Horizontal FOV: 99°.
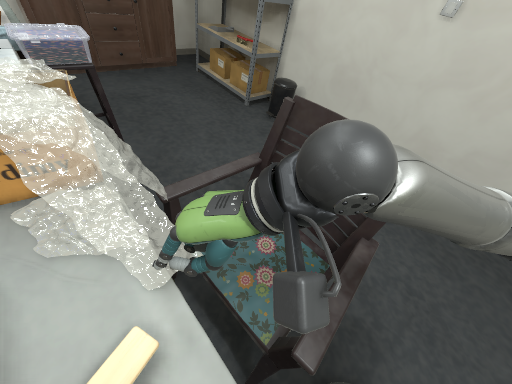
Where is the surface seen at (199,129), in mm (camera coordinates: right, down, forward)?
(-539, -596, 2095)

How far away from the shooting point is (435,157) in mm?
1793

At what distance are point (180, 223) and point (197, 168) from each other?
1.552 meters

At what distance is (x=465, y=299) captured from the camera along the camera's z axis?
1.336 metres

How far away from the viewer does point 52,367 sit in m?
0.310

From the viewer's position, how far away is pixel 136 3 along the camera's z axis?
2363 millimetres

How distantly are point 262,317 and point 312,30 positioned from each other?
2.474 metres

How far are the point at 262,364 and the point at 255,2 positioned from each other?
10.454 feet

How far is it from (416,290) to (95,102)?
2995mm

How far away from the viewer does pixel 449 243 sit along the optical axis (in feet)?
5.366

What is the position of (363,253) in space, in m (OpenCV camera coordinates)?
(0.345, 0.198, 0.706)

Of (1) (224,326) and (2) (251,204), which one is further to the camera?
(1) (224,326)

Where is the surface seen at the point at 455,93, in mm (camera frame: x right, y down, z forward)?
(1416, -699, 1560)

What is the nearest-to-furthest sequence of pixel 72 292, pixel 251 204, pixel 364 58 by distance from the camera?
pixel 251 204 < pixel 72 292 < pixel 364 58

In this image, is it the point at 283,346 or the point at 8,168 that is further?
the point at 283,346

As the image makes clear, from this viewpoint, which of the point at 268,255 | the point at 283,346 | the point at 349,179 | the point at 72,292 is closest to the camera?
the point at 349,179

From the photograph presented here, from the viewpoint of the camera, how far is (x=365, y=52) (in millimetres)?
1866

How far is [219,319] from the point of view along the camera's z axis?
1.037m

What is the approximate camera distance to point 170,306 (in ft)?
1.270

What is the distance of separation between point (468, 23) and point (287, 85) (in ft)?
4.394

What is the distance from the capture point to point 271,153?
91.6cm

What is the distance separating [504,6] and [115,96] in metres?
3.031

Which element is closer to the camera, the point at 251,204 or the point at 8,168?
the point at 251,204
